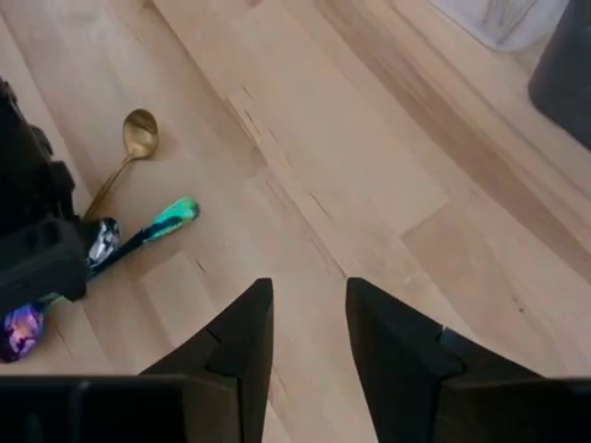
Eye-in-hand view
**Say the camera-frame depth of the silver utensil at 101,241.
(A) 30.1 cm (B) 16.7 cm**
(A) 30.1 cm

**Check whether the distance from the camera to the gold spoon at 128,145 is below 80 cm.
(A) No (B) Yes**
(B) Yes

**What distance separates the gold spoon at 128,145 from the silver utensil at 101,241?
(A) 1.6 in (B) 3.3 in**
(B) 3.3 in

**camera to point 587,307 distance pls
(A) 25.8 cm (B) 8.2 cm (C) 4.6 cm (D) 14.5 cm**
(A) 25.8 cm

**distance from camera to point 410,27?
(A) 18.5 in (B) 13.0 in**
(B) 13.0 in

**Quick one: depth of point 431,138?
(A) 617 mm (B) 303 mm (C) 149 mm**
(B) 303 mm

